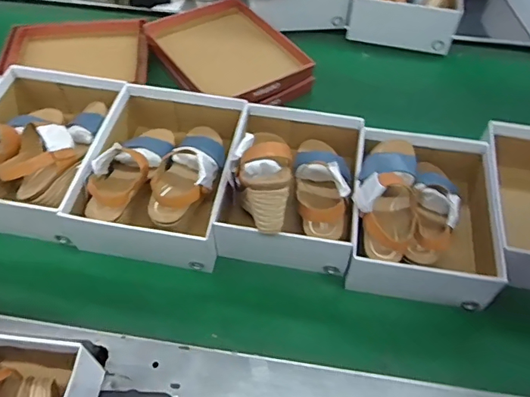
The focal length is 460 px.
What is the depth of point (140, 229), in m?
0.751
